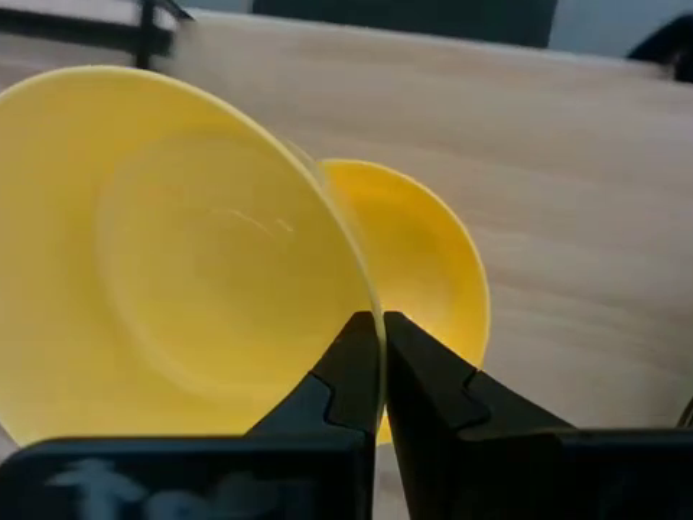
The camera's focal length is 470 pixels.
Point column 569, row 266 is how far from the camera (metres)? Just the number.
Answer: 0.218
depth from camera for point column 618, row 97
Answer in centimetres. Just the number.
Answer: 20.6
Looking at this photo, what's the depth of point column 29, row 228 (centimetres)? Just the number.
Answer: 13.1
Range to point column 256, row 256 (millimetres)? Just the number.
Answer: 133
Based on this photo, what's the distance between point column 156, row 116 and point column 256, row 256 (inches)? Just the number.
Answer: 1.7
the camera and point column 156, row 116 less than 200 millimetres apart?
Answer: Yes
